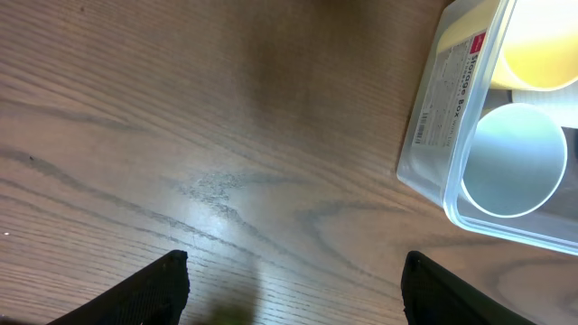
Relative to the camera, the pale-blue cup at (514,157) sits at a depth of 22.1 cm.
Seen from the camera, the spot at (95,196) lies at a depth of 25.1 cm.
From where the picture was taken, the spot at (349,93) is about 26.1 cm away.
